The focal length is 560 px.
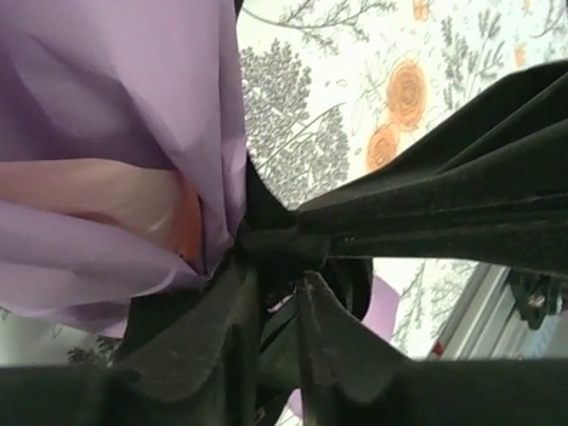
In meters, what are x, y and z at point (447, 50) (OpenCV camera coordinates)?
(0.102, -0.102, 0.351)

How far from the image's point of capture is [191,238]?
6.15 inches

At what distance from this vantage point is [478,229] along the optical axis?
11.9cm

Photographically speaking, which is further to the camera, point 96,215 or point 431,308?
point 431,308

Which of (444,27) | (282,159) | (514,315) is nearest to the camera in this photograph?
(282,159)

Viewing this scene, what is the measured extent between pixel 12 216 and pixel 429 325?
0.300m

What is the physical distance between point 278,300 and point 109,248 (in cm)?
4.5

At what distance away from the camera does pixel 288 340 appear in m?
0.148

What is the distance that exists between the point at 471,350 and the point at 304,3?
0.925ft

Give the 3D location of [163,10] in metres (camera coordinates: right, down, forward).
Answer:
(-0.028, -0.047, 0.128)

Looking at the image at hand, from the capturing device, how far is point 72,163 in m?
0.131

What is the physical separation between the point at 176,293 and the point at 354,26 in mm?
189

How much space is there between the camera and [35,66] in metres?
0.126

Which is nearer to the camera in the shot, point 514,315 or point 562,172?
point 562,172

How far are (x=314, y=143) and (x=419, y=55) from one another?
0.106 meters

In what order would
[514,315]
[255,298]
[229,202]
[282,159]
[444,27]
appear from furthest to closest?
[514,315] → [444,27] → [282,159] → [229,202] → [255,298]

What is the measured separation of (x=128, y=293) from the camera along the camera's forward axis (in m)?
0.146

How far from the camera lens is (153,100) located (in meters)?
0.133

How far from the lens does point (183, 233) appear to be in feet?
0.508

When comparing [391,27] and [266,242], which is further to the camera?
[391,27]

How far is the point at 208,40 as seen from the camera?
139 mm

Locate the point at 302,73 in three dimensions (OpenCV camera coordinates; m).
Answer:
(0.009, -0.066, 0.263)

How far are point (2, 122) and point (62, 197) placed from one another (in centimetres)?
3.0
